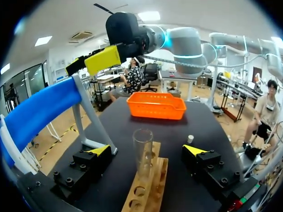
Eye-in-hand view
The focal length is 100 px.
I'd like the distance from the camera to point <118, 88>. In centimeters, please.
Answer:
196.9 cm
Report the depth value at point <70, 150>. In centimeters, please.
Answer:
29.0 cm
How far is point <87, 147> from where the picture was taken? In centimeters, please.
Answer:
31.7 cm
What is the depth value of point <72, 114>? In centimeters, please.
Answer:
212.6 cm
